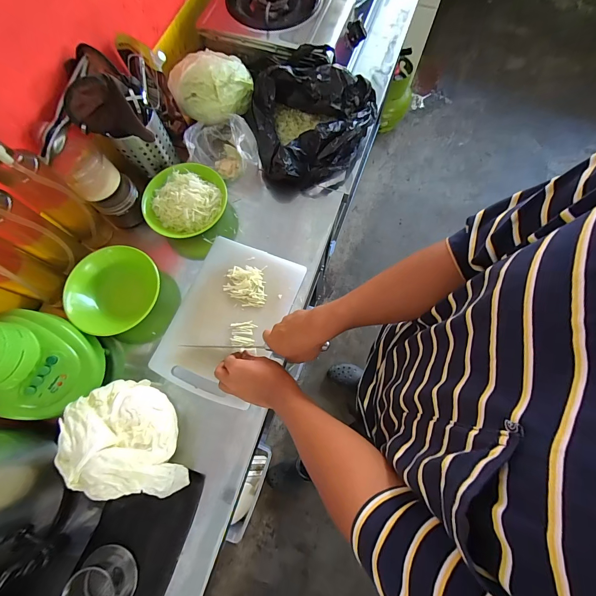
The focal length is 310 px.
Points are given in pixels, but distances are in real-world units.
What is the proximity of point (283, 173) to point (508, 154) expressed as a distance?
1.615 meters

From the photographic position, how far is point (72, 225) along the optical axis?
572 millimetres

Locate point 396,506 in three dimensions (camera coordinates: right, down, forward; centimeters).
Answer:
(9.0, 19.0, 27.9)

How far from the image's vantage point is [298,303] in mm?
614

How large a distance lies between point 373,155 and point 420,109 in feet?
1.412

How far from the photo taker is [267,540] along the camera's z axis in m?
1.143

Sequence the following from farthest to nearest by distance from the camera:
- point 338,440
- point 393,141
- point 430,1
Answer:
point 393,141 → point 430,1 → point 338,440

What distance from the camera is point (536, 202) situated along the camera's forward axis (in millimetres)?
300

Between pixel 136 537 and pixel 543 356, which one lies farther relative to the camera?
pixel 136 537

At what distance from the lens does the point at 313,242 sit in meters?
0.653

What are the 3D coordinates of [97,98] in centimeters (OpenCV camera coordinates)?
(-32.7, -32.6, 50.1)

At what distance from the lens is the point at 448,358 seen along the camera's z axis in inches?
11.96

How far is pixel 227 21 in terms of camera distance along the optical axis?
68.5cm

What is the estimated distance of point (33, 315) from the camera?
20.68 inches

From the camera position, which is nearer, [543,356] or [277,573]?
[543,356]

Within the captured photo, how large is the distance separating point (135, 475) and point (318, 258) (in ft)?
1.591

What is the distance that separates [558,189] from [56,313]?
79.7 cm

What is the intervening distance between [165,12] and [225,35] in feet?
0.471

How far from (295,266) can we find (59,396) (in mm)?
473

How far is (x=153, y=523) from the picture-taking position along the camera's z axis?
50.1cm

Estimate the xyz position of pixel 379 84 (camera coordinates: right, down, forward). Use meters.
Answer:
(0.204, -0.534, 0.768)

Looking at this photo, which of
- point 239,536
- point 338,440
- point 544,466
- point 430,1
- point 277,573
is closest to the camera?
point 544,466

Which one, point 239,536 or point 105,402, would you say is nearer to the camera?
point 105,402
